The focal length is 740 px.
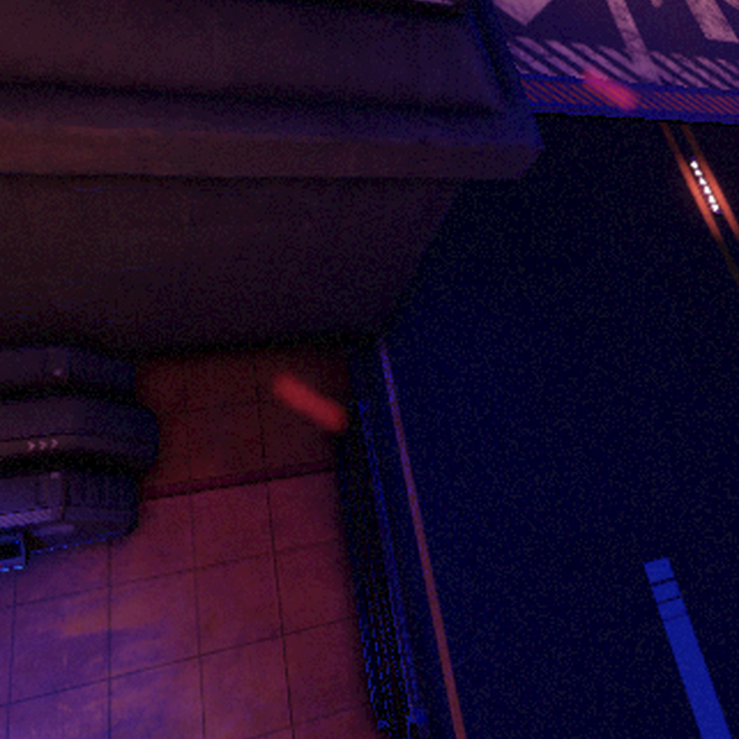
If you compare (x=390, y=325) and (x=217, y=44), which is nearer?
(x=217, y=44)

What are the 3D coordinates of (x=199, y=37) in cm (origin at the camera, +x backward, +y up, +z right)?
(-451, 209, -106)

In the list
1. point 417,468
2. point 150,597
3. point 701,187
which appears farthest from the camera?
point 701,187

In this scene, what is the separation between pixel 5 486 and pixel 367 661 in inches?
137

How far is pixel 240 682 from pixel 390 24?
18.7ft

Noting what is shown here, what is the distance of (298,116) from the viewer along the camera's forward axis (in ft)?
15.8

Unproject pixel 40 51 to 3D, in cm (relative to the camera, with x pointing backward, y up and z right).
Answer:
(-434, 187, -190)

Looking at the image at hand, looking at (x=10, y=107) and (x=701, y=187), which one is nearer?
(x=10, y=107)

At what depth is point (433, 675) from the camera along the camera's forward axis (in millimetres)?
7823

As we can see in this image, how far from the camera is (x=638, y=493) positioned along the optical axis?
29.8 ft

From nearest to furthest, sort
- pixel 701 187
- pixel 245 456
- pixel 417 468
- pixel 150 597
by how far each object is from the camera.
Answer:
pixel 150 597, pixel 245 456, pixel 417 468, pixel 701 187

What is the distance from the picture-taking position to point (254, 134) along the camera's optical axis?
15.5ft

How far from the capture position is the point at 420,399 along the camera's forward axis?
890 cm

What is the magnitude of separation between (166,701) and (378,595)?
1875mm

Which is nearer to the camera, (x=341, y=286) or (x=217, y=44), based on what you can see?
(x=217, y=44)

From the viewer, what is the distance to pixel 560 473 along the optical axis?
8.94m

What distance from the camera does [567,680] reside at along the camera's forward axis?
8.08m

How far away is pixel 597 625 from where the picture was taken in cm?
836

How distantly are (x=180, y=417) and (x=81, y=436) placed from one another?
167 cm

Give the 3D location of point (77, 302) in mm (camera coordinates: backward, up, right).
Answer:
(-6885, 657, -2493)

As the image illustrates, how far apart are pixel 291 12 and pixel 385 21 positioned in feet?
2.11

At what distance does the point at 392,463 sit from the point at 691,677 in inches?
157

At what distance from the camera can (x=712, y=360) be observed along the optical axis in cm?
1017
